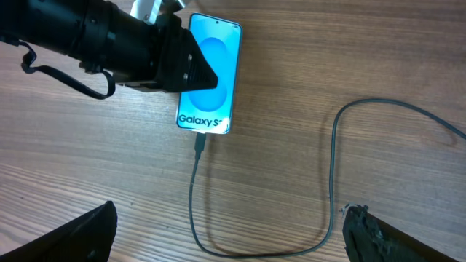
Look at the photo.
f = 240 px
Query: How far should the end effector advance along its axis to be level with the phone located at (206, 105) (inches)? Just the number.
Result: 8.8
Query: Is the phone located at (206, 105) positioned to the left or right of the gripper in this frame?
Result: left
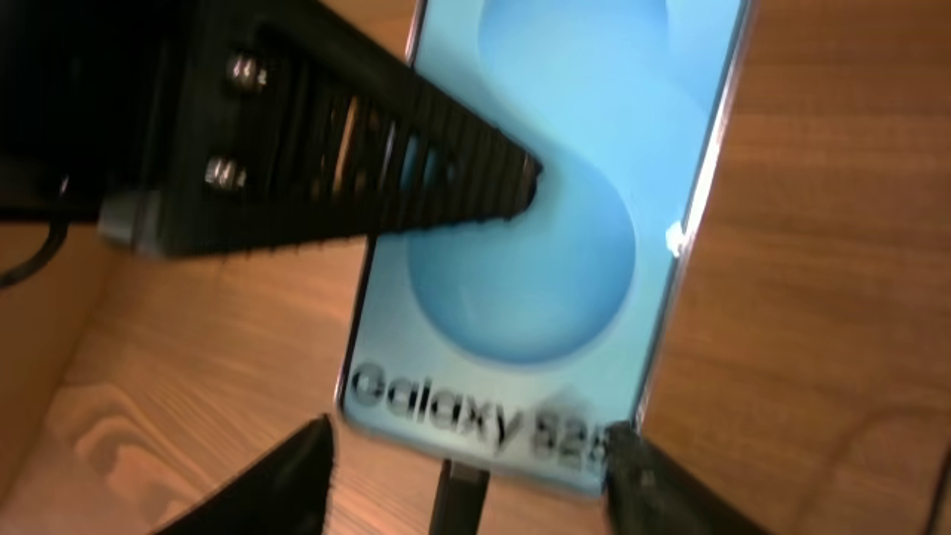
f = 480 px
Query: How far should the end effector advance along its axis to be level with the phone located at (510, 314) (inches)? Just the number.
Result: 0.9
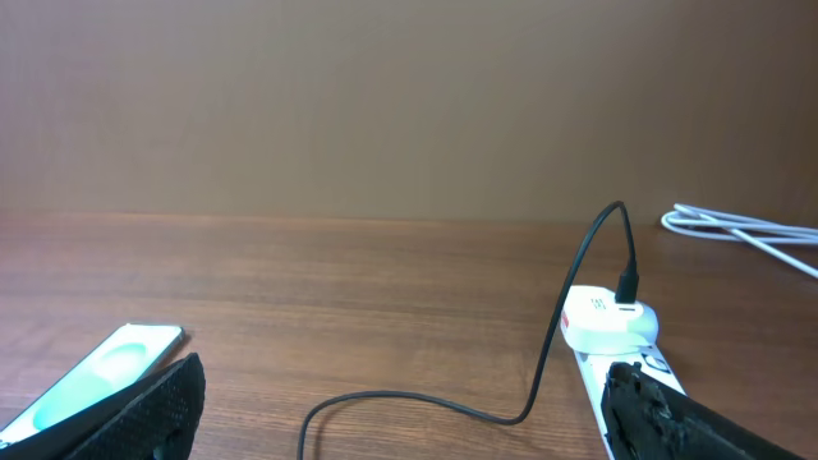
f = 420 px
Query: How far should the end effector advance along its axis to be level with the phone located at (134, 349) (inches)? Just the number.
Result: 8.6
